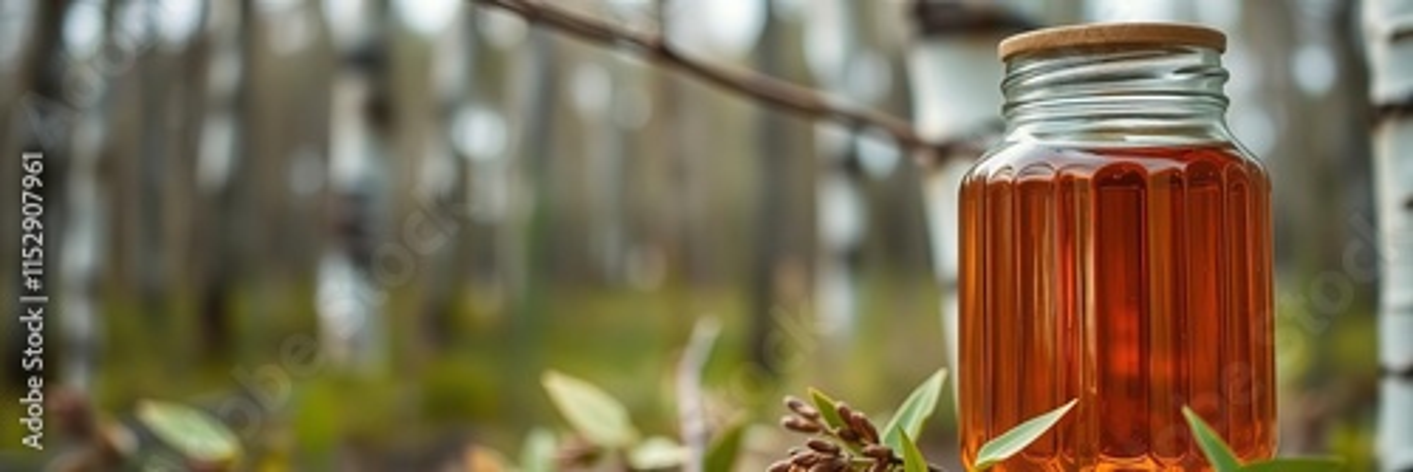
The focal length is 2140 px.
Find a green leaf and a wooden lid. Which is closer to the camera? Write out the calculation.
Green leaf: pixel (190, 431), depth ≈ 93.3 cm
Wooden lid: pixel (1112, 38), depth ≈ 64.3 cm
Depths: 64.3 < 93.3
Answer: wooden lid
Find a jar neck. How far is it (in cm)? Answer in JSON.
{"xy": [1117, 97], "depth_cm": 65.9}
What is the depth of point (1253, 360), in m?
0.67
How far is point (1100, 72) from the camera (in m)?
0.66
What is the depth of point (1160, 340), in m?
0.65
